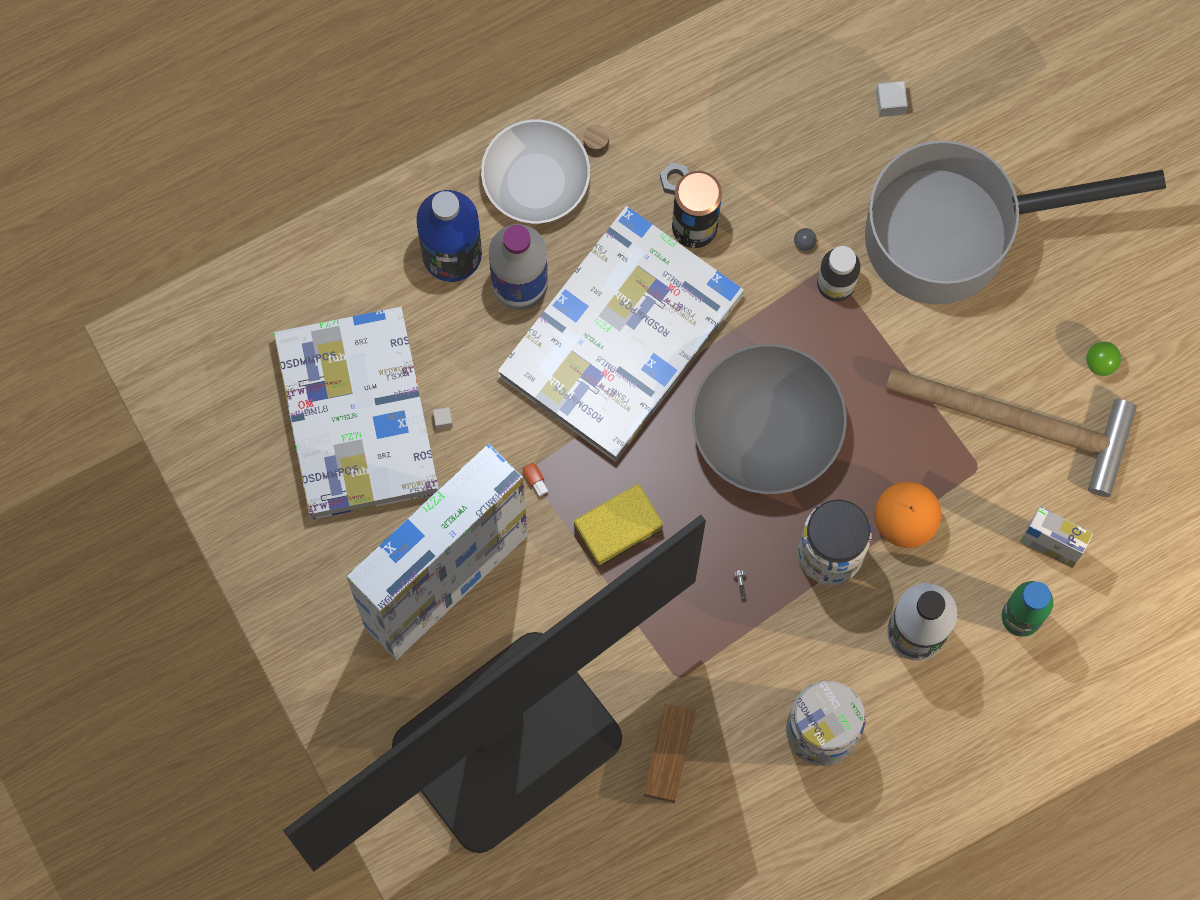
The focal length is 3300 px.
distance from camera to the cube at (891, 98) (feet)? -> about 12.6ft
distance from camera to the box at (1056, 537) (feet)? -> about 12.0ft
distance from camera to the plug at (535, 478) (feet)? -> about 12.3ft
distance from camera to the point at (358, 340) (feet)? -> about 12.4ft
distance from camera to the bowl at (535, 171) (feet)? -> about 12.6ft
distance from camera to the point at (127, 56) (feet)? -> about 15.6ft
